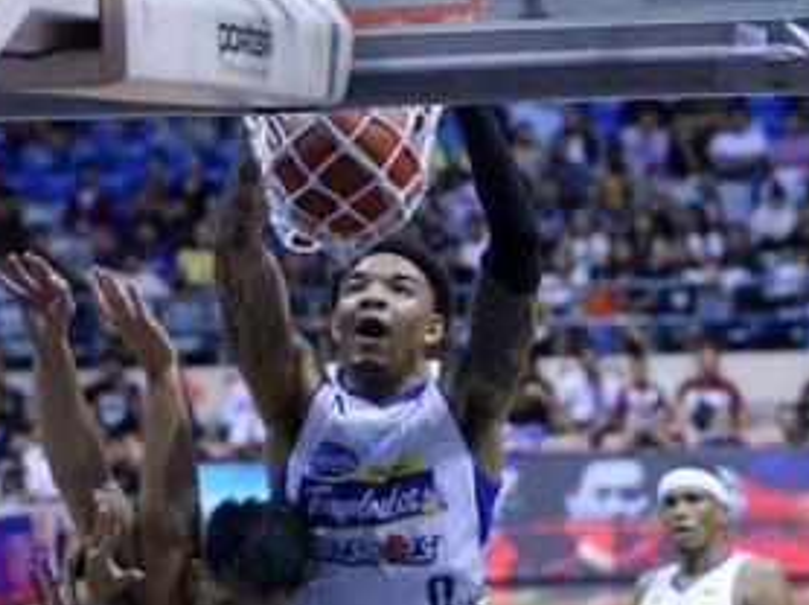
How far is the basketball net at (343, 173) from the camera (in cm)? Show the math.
Edge pixels: (245, 124), (437, 124)
True size ≈ 35.8 cm
Apparent size = 437 − 245 = 192 px
Focal length ≈ 3090 px
Depth = focal length × true size / apparent size = 3090 × 35.8 / 192 = 576.2 cm
